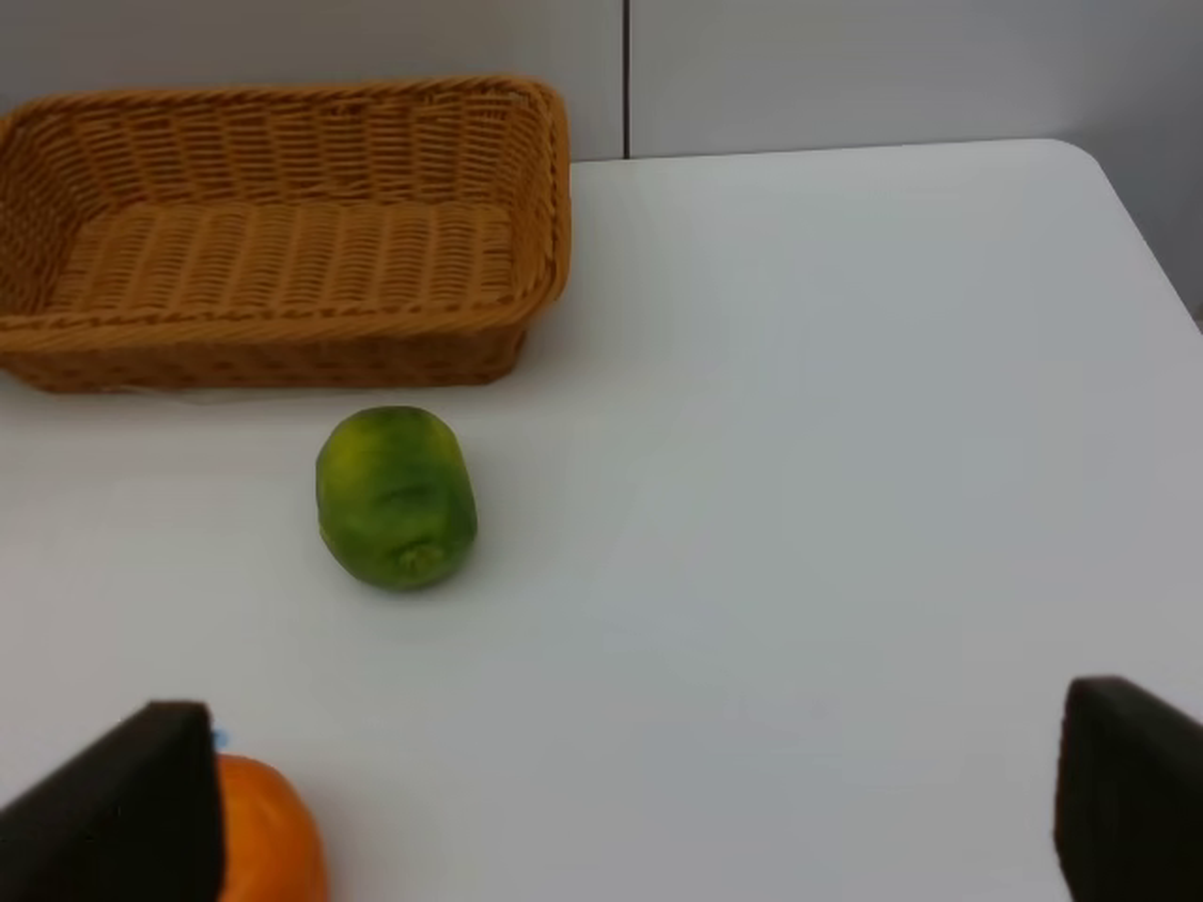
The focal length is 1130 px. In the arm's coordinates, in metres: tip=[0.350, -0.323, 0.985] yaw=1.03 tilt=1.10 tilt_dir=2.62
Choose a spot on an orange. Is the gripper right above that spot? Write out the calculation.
Orange: at (265, 835)
Spot straight below the gripper: below the image
Gap right in the image ≈ -0.114 m
Gap up in the image ≈ 0.082 m
Image right, in the arm's axes = (cos(yaw), sin(yaw)) = (cos(1.03), sin(1.03)) = (0.515, 0.857)
Image up, in the arm's axes = (-sin(yaw), cos(yaw)) = (-0.857, 0.515)
Move = gap right · image right + gap up · image up = -0.114 · (0.515, 0.857) + 0.082 · (-0.857, 0.515) = (-0.129, -0.055) m
Goal = tip + move = (0.350, -0.323) + (-0.129, -0.055) = (0.221, -0.378) m
Distance to move = √((-0.129)² + (-0.055)²) = 0.140 m
Lined up (within 0.02 m)? 0.140 ≥ 0.02, so no
